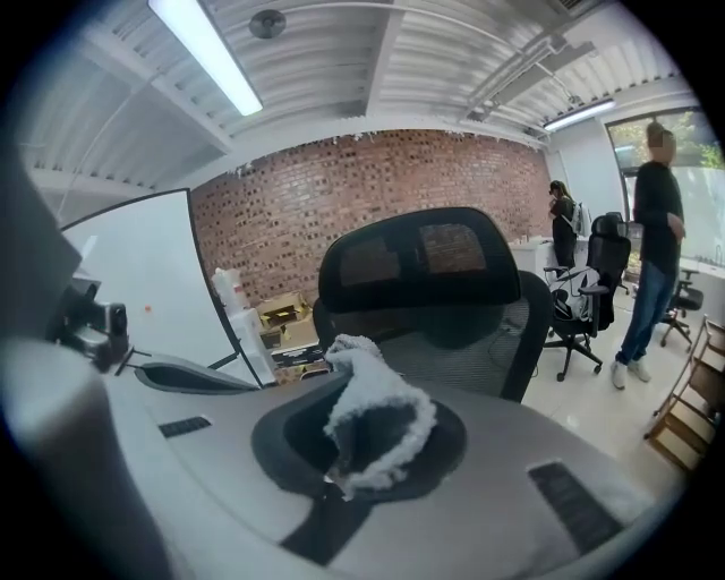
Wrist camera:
Is the point at (470, 278) at a shallower depth than the point at (295, 190)? Answer yes or no.
yes
Estimate the camera's range to the point at (240, 221). Reply in plain English.
Looking through the camera, the point at (240, 221) is about 155 centimeters away.
Given 110 centimeters, is the point at (368, 153) nearer the camera than that? Answer yes or no.
no
How far into the scene is the point at (281, 377), counting from the camera? Reply in plain English.
The camera depth at the point at (281, 377) is 138 centimeters.
I'd like the distance from the camera to the point at (337, 222). Reply in plain English.
Along the camera's viewing axis, the point at (337, 222) is 168 centimeters out.
